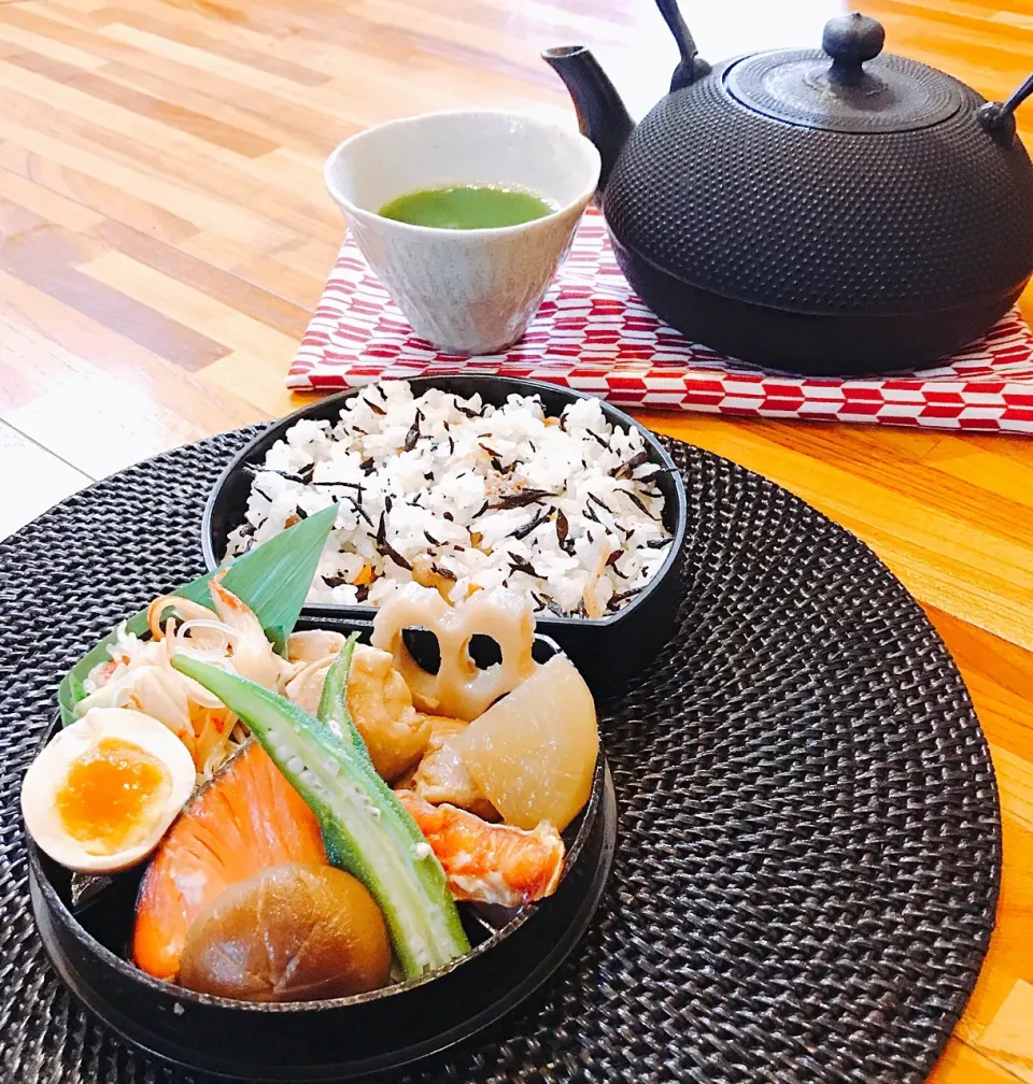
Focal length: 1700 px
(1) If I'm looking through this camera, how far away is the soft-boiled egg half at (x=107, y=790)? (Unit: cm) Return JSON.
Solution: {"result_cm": 40.0}
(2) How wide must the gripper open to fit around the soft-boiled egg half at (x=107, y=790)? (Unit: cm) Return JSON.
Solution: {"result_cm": 4.1}
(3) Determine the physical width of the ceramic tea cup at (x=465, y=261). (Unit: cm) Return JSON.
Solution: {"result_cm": 9.0}
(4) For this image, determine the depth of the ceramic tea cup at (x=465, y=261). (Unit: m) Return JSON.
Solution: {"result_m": 0.581}
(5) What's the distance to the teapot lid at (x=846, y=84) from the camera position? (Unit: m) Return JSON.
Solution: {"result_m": 0.588}
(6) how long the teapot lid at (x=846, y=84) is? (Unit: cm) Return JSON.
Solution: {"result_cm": 8.2}
